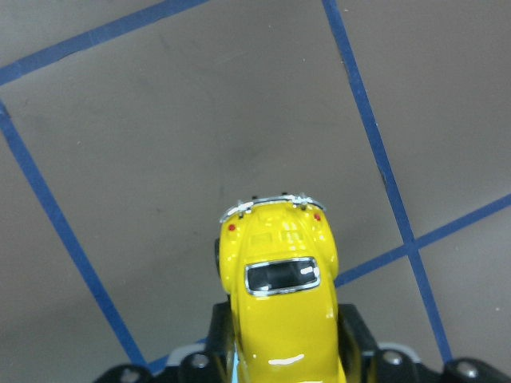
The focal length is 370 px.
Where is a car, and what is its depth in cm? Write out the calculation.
Location: (277, 263)
Opposite edges: (227, 294), (335, 287)
Apparent size = sqrt((335 - 227)^2 + (294 - 287)^2) = 108 px
True size ≈ 3.9 cm
Distance = focal length * true size / apparent size = 370 * 3.9 / 108 = 13.4 cm
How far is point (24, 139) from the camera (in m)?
0.249
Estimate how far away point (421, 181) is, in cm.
29.6
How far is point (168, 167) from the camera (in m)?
0.266
